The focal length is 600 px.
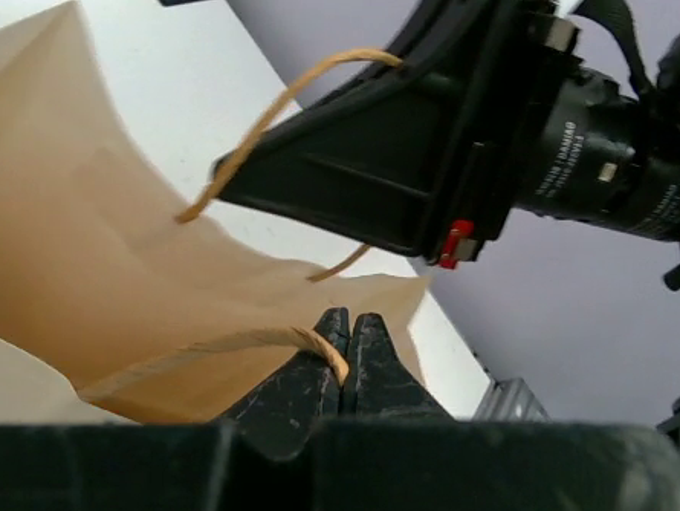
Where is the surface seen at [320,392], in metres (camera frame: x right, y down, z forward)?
(-0.003, 0.021, 0.093)

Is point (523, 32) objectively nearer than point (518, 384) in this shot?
Yes

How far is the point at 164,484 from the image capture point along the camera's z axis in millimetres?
34

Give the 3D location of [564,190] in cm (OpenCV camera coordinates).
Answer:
(8.7, -2.5, 22.6)

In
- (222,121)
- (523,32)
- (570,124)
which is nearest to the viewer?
(523,32)

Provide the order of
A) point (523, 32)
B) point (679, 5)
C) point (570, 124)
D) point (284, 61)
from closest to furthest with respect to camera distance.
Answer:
1. point (523, 32)
2. point (570, 124)
3. point (679, 5)
4. point (284, 61)

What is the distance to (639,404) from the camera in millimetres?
859

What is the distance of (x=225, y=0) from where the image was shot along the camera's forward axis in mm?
823

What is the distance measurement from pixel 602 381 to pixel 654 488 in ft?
3.075

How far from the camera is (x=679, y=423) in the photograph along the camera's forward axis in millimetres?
467

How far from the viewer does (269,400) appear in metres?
0.090

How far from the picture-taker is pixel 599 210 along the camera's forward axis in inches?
9.34

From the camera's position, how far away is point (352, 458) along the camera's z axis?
0.111 feet

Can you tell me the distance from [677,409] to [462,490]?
0.535 metres

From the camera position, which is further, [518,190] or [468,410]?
[468,410]

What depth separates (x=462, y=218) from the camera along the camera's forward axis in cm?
21.7

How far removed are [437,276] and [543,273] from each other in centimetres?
16.1

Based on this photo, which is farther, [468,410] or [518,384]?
[518,384]

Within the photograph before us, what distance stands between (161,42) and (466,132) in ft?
1.970

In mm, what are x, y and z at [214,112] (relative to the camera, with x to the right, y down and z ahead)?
(-148, -170, 724)

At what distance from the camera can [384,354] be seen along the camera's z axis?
0.111 meters

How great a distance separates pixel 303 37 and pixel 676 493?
2.860 ft

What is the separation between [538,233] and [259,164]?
66.2cm
